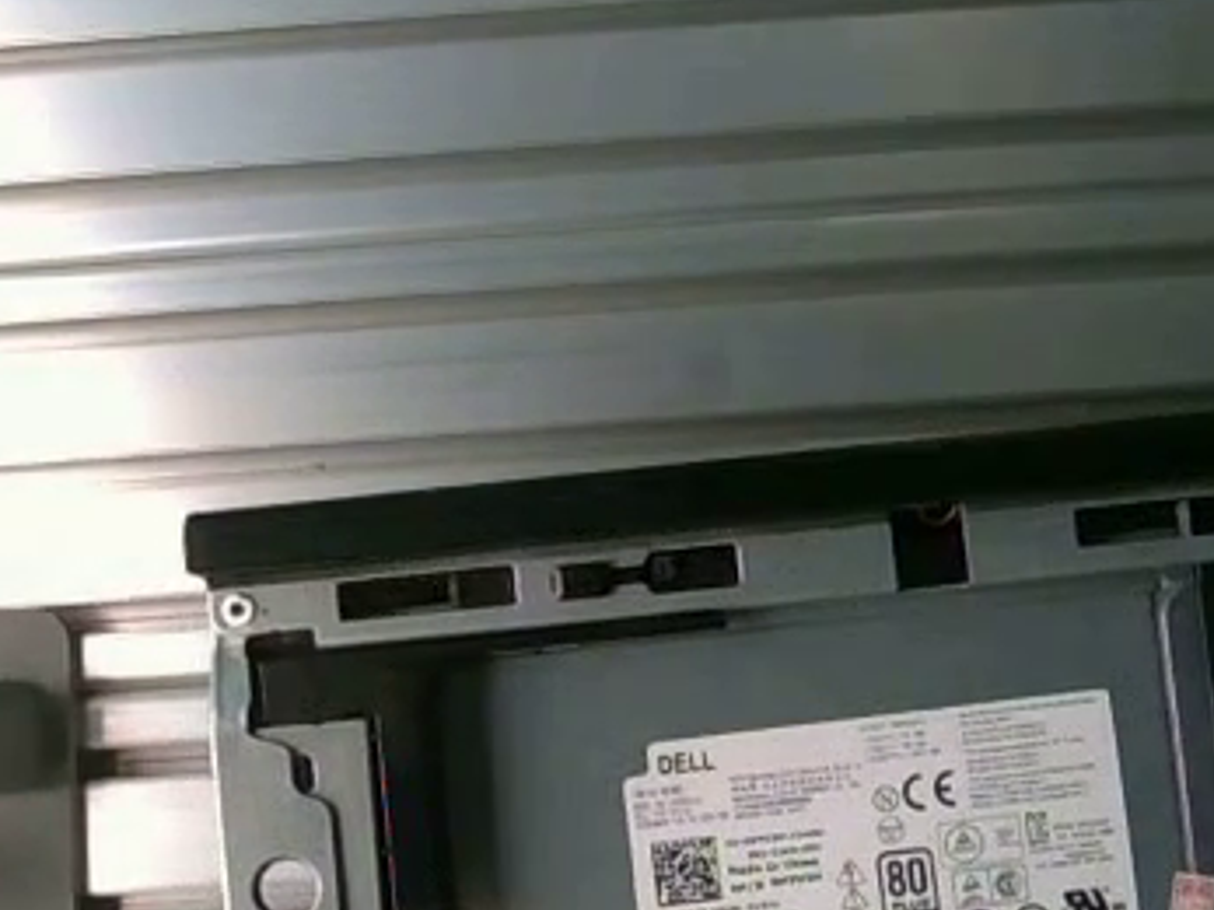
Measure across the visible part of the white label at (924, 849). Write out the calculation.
Real size ≈ 7.7 cm
Opposite edges: (634, 883), (1124, 826)
Size in pixels = sqrt((1124 - 634)^2 + (883 - 826)^2) = 493 px
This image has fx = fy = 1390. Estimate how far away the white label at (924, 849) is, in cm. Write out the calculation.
Distance = focal length * real size / size in pixels = 1390 * 7.7 / 493 = 21.7 cm
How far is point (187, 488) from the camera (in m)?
0.38
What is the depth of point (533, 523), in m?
0.21
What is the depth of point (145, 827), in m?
0.37
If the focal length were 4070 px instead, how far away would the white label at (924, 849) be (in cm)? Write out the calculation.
Distance = focal length * real size / size in pixels = 4070 * 7.7 / 493 = 63.6 cm
